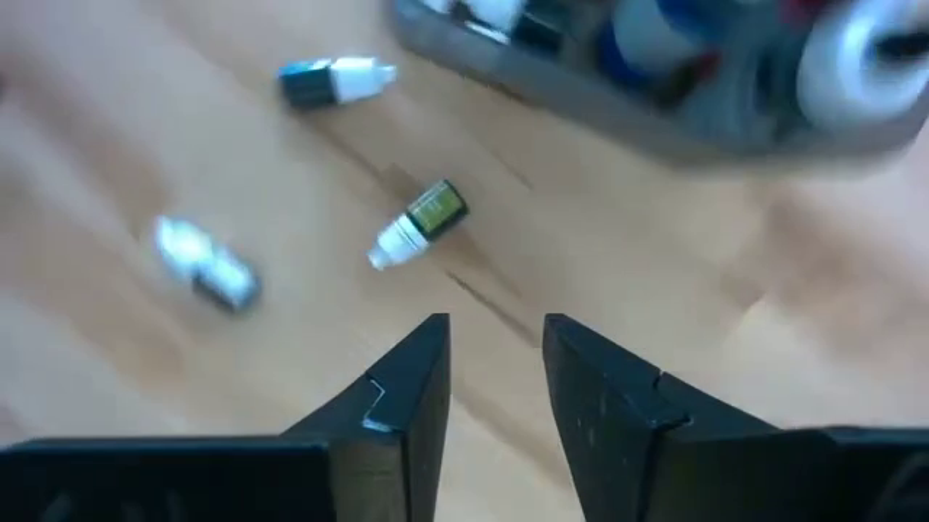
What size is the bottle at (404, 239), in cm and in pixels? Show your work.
Real size ≈ 4.8 cm
Edges: (373, 266), (458, 193)
Apparent size = √((458 - 373)² + (266 - 193)²) = 112 px
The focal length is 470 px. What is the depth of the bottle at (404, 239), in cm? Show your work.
Depth = focal length · real size / apparent size = 470 · 4.8 / 112 = 20.1 cm
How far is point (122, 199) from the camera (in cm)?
20.1
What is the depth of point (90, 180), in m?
0.201
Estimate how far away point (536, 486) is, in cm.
21.2
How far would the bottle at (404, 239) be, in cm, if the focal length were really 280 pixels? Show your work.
Depth = focal length · real size / apparent size = 280 · 4.8 / 112 = 12.0 cm
